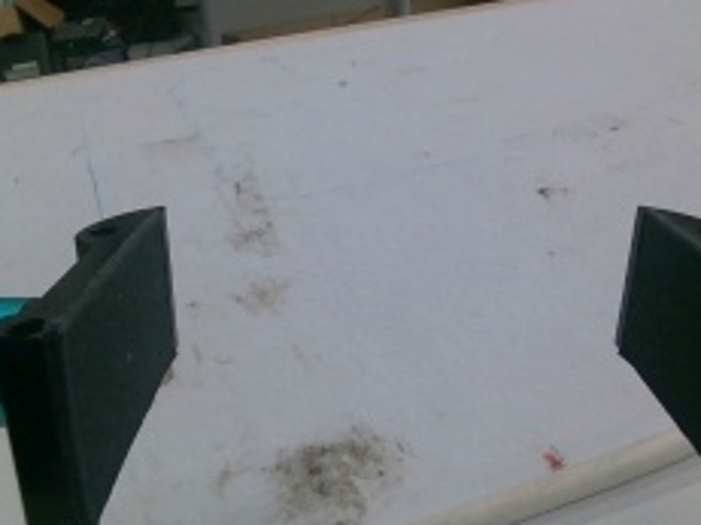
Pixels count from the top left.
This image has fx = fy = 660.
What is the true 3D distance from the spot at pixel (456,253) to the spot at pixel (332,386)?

roughly 7.7 cm

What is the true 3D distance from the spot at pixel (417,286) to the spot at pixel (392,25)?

roughly 30.2 cm

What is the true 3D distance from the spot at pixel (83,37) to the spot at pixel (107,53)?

roughly 7.4 cm

